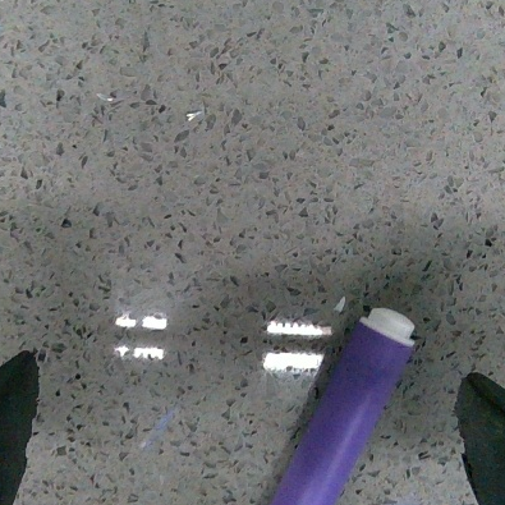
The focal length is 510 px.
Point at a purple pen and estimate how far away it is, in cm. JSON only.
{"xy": [372, 361], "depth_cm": 12.8}
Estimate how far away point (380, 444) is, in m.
0.141
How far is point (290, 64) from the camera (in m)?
0.135
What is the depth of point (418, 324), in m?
0.140
